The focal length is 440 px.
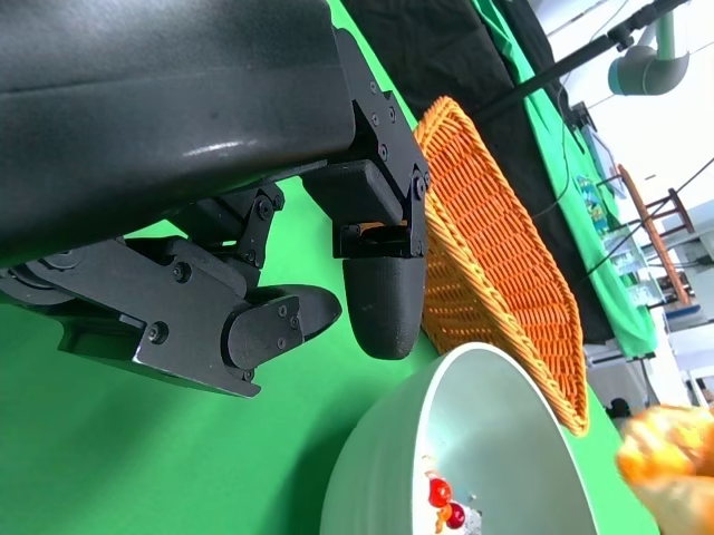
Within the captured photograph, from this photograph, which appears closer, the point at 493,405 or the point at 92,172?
the point at 92,172

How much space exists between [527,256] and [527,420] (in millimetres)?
224

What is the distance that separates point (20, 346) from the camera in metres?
0.161

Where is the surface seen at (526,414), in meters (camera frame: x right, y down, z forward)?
(0.104, 0.094, 0.281)

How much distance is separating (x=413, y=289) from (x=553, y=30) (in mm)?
1699

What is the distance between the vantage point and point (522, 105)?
2.473 ft

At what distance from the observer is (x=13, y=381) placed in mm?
156

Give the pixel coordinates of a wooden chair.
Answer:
[653,217]

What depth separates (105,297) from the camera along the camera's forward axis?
0.223 feet

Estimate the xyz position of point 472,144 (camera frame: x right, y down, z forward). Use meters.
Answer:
(0.105, -0.121, 0.426)

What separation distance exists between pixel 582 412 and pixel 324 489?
24.5cm

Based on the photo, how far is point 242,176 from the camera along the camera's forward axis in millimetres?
66

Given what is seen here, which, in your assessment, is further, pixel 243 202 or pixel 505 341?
pixel 505 341

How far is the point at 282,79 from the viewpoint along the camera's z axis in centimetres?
6.9

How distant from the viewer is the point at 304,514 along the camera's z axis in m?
0.226

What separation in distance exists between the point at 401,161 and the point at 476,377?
0.193 m

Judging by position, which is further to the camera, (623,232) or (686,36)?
(686,36)

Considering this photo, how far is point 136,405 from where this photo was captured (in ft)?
0.604
